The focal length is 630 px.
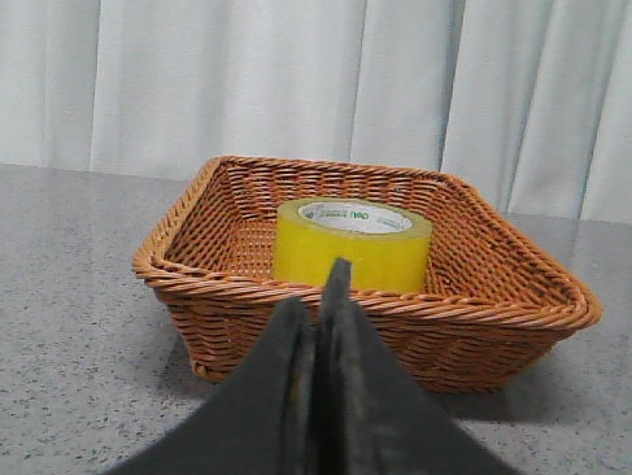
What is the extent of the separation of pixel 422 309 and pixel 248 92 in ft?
1.726

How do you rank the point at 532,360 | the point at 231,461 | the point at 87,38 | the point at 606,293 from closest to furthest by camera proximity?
the point at 231,461 → the point at 532,360 → the point at 606,293 → the point at 87,38

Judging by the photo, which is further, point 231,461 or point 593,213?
point 593,213

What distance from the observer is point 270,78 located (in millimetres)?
762

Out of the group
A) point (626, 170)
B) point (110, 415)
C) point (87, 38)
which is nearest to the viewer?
point (110, 415)

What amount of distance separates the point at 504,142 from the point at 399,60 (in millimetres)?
168

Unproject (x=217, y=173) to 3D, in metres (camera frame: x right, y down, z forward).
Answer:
(-0.089, -0.058, 0.572)

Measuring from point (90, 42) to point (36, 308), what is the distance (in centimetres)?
43.6

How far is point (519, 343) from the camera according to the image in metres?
0.328

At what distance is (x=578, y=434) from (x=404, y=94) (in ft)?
1.675

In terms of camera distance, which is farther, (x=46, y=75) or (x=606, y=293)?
(x=46, y=75)

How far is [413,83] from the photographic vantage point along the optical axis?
29.96 inches

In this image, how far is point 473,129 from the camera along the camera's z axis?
77.4 centimetres

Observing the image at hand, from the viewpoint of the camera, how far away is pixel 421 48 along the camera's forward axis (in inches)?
29.51

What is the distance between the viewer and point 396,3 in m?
0.730

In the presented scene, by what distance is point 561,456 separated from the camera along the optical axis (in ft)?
1.034

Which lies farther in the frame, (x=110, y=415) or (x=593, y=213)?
(x=593, y=213)

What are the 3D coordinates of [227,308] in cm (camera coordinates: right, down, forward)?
(-4.2, 3.4, 30.9)

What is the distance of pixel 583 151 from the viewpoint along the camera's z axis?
80.7 cm

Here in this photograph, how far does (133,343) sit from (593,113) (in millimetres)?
655

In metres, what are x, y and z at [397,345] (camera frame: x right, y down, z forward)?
(0.041, 0.054, 0.324)

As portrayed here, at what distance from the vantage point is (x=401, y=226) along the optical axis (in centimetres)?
45.5

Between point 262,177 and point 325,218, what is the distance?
16.6 centimetres
